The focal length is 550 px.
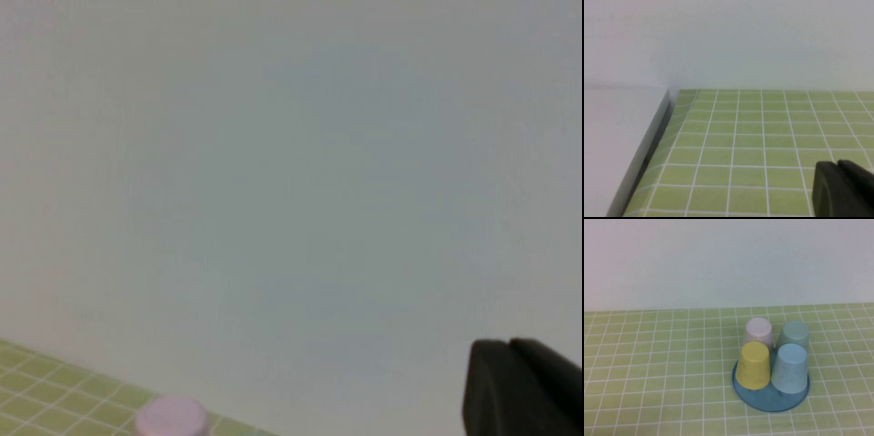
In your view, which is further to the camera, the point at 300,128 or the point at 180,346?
the point at 180,346

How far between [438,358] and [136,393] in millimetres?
348

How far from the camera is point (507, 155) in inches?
17.59

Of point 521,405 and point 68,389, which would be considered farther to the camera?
point 68,389

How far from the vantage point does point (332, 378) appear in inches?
22.08

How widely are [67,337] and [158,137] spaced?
11.45 inches

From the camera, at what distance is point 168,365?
2.071 feet

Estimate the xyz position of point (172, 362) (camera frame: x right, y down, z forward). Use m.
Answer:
(-0.127, 0.157, 0.629)

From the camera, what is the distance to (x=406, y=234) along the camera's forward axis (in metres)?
0.493

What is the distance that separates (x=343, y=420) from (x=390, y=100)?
325 mm

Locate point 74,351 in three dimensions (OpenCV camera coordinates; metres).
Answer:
(-0.256, 0.154, 0.677)

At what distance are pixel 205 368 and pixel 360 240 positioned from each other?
239 millimetres

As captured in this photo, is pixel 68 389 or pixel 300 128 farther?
pixel 68 389

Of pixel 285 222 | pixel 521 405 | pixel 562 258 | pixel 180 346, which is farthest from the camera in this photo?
pixel 180 346

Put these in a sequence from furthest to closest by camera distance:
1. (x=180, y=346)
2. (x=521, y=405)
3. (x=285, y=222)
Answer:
(x=180, y=346) → (x=285, y=222) → (x=521, y=405)

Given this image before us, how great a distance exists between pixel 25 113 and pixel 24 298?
0.230 meters

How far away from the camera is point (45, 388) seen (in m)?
0.635

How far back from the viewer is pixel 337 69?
18.72 inches

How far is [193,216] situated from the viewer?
22.31 inches

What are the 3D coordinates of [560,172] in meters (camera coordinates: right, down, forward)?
(0.218, -0.041, 0.437)

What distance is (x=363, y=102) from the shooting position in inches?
18.69

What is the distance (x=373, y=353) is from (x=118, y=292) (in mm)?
294

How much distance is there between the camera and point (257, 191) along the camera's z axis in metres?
0.534
